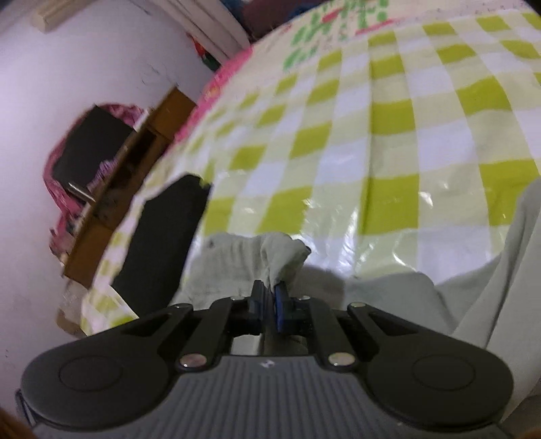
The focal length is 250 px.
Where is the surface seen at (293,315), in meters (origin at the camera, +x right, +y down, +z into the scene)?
(0.011, 0.035, 0.093)

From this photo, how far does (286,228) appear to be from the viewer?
245 millimetres

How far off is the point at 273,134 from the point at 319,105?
0.281ft

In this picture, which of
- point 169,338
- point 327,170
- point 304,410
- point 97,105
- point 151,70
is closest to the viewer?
point 304,410

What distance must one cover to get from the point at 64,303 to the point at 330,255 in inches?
68.76

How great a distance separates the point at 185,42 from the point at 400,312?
8.935 feet

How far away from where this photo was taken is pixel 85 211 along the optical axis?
3.950ft

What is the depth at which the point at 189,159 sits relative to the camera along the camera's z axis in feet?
1.797

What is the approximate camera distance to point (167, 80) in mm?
1839

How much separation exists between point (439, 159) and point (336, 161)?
108 mm

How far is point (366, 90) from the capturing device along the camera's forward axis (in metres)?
0.275

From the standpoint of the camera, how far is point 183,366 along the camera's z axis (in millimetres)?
53

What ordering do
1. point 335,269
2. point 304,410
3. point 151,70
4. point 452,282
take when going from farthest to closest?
point 151,70 → point 335,269 → point 452,282 → point 304,410

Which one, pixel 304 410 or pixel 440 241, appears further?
pixel 440 241

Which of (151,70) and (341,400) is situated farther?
(151,70)

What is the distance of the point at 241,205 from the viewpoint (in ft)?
1.028

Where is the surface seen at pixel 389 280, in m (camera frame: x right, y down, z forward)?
(0.083, 0.036, 0.152)

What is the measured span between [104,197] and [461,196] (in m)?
1.482

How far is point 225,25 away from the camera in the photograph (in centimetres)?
167.8

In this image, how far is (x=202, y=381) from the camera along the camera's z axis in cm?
4.8

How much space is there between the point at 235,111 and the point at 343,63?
28.4 cm

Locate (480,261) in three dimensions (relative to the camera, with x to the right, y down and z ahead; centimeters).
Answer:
(13.7, 2.2, 11.6)

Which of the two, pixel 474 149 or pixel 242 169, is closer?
pixel 474 149
